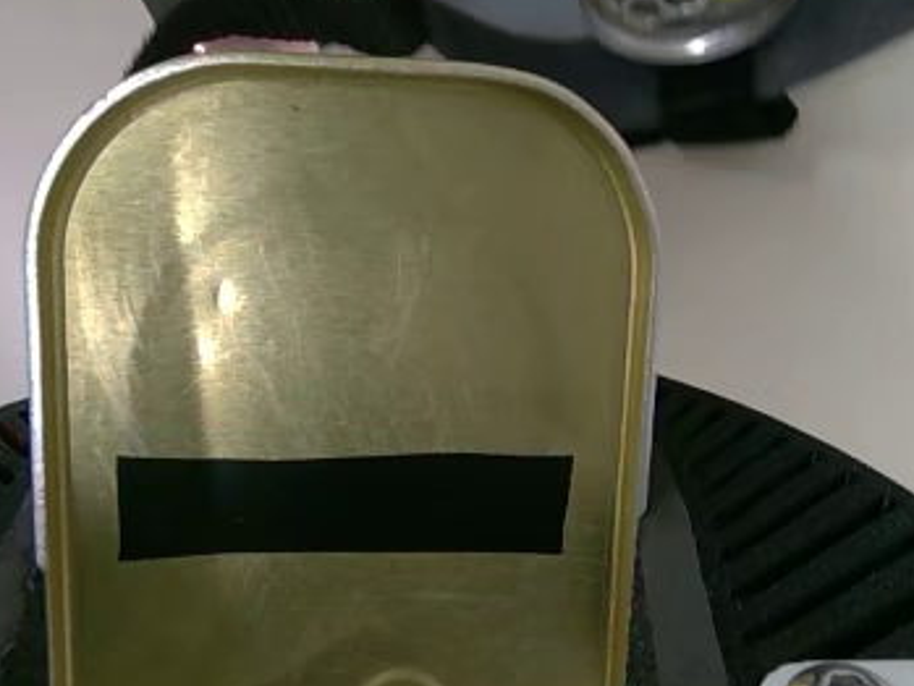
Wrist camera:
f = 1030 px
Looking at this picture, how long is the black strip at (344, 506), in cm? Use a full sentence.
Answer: The span of the black strip at (344, 506) along its longest direction is 4.0 cm.
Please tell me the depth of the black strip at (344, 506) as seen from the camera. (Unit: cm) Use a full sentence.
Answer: The black strip at (344, 506) sits 9.3 cm from the camera.
